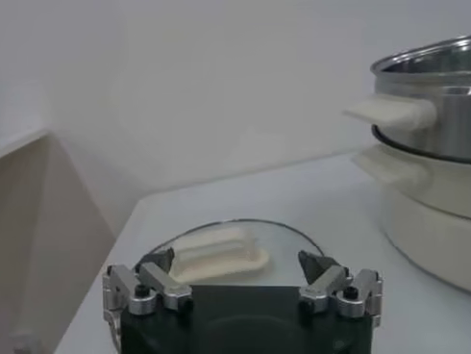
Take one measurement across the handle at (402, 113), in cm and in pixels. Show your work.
Real size ≈ 7.8 cm
Edges: (351, 107), (435, 117)
Apparent size = √((435 − 351)² + (117 − 107)²) = 85 px
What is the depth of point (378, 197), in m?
0.511
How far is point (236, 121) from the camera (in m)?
0.689
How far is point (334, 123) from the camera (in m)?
0.681
